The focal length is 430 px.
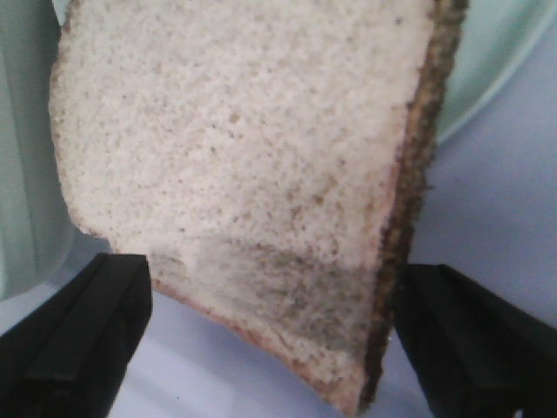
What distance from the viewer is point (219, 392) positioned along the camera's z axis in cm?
19.4

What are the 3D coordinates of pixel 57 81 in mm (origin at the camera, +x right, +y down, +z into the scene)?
(-81, -40, 157)

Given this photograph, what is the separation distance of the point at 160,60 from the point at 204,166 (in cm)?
3.5

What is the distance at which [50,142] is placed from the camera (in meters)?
0.186

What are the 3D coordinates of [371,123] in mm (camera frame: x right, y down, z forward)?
(20, -14, 91)

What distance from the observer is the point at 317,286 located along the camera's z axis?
104mm

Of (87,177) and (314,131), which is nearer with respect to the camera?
(314,131)

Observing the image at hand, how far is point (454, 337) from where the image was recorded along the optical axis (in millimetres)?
80

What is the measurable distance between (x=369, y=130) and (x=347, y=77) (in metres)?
0.013

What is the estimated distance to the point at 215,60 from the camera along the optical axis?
0.116 meters

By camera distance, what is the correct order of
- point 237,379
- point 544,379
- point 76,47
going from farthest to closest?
point 237,379
point 76,47
point 544,379

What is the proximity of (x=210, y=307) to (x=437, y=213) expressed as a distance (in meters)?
0.072

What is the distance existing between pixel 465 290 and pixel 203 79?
0.277 ft

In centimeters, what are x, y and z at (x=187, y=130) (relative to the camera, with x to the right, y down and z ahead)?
(-2.7, -1.7, 12.5)

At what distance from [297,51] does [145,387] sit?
203 millimetres

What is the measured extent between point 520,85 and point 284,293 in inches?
3.03

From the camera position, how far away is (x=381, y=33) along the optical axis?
8.8cm

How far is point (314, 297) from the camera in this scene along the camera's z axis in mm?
105

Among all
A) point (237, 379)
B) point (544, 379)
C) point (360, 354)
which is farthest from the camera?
point (237, 379)

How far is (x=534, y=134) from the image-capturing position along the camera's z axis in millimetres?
104

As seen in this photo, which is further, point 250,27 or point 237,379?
point 237,379

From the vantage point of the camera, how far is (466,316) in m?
0.085

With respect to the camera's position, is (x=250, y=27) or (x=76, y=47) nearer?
(x=250, y=27)
